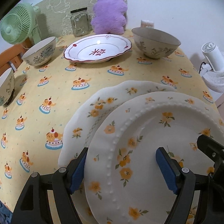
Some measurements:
The extra depth of the largest near column 156, row 42 over the scalloped plate near column 94, row 110 is 3 centimeters.
From the lens, the red-trimmed plate near column 98, row 49 is about 27 centimeters away.
The surface at column 90, row 154 appears at a camera distance of 9 centimeters.
Measured from the camera, the surface at column 192, row 96 is 18 centimeters away.
